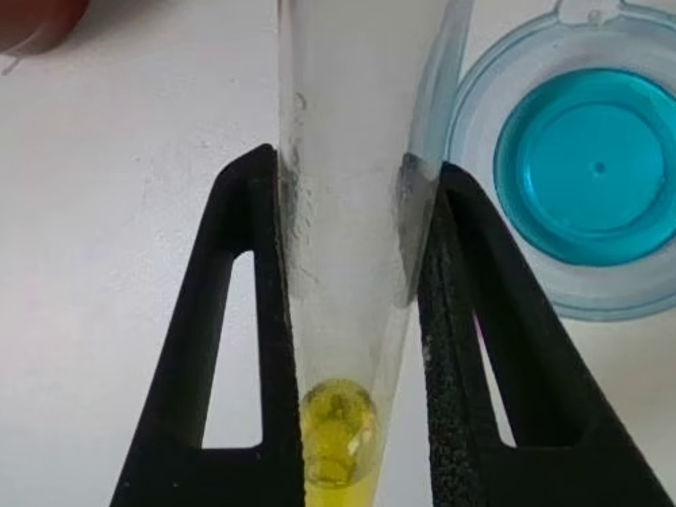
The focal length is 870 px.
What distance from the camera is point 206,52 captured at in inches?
12.68

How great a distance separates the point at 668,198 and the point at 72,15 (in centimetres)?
22.3

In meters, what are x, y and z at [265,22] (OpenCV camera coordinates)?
(-0.027, -0.085, 0.316)

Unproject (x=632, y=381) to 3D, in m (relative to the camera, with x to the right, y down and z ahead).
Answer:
(0.093, 0.041, 0.289)

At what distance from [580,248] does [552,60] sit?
0.201 feet

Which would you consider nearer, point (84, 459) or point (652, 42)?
point (652, 42)

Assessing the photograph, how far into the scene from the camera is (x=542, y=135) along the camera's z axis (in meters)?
0.29

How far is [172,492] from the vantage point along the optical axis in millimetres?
78

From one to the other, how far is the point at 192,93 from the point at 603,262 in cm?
15.8

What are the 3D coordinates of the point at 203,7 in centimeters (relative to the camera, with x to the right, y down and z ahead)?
(-5.1, -9.3, 32.1)

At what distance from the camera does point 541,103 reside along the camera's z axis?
0.948ft

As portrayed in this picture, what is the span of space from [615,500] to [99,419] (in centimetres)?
29.2

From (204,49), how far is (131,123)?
4.1 centimetres

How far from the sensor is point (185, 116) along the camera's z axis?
0.33 metres

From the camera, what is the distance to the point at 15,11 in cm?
29.1

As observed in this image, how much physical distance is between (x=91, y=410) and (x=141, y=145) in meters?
0.11

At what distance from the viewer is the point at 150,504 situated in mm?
77

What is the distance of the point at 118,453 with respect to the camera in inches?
13.37

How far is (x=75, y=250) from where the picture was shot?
34.1 centimetres
